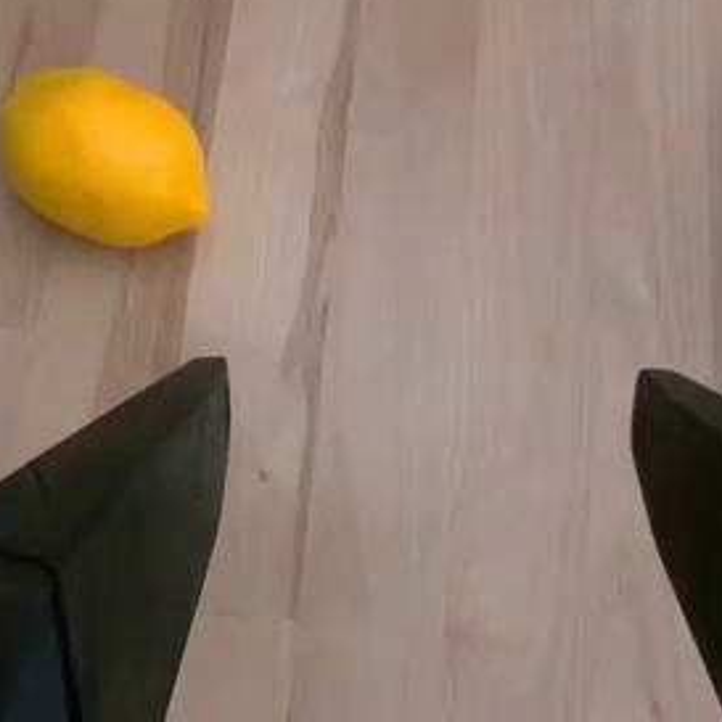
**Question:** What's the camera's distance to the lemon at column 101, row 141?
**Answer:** 24.9 cm

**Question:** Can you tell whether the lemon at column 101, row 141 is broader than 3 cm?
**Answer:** Yes

